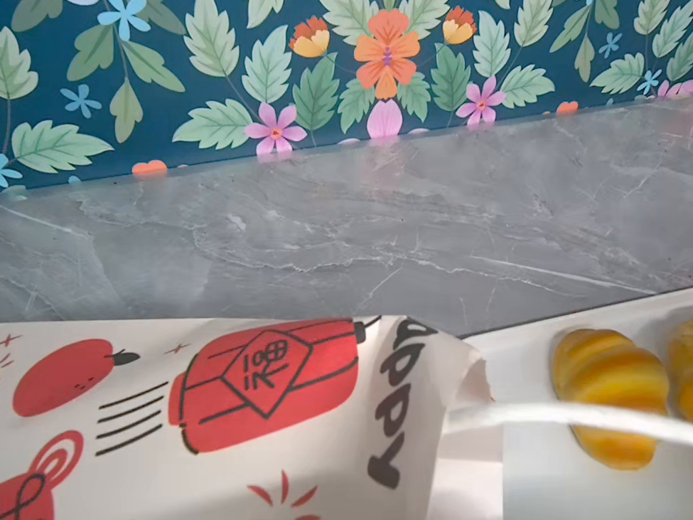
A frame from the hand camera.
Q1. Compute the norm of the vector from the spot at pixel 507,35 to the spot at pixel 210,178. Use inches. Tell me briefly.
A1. Close to 13.6in.

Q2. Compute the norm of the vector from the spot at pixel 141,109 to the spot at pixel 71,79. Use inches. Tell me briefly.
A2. Close to 2.2in.

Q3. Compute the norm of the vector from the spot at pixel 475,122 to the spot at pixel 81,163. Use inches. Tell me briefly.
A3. Close to 16.7in.

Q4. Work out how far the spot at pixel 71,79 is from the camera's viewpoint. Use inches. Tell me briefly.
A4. Around 17.7in.

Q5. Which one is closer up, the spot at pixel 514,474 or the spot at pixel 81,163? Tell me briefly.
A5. The nearer one is the spot at pixel 514,474.

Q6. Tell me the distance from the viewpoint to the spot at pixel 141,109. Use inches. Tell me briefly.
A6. The spot at pixel 141,109 sits about 18.8in away.

